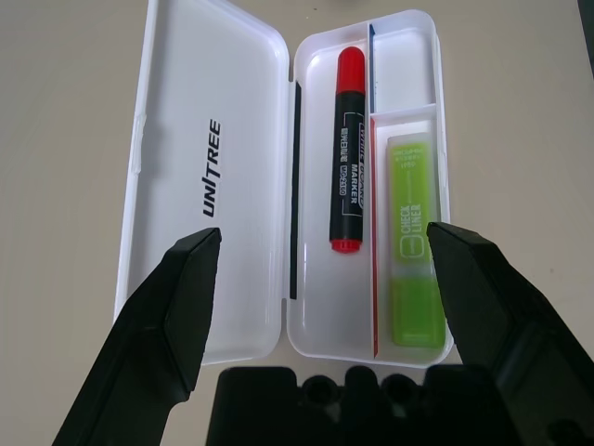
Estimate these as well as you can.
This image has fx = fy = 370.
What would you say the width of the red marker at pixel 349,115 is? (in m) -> I'd estimate 0.017 metres.
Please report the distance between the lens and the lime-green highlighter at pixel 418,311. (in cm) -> About 17.9 centimetres from the camera.
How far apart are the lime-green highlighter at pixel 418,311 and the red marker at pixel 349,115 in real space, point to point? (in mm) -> Just about 114 millimetres.
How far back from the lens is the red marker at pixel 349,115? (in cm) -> Maybe 21.1 centimetres.
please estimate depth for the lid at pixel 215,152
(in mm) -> It's 197 millimetres away.
